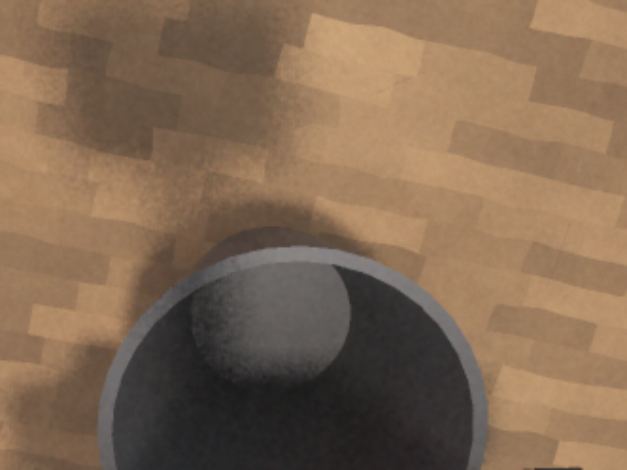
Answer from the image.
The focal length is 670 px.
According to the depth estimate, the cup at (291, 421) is 202 mm from the camera.
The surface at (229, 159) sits 204 mm from the camera.
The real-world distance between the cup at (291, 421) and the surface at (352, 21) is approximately 120 mm.
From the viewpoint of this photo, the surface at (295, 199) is 210 mm away.
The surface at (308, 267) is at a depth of 211 mm.
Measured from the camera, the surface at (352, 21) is 201 mm away.
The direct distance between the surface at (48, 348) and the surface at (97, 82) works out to 86 mm.
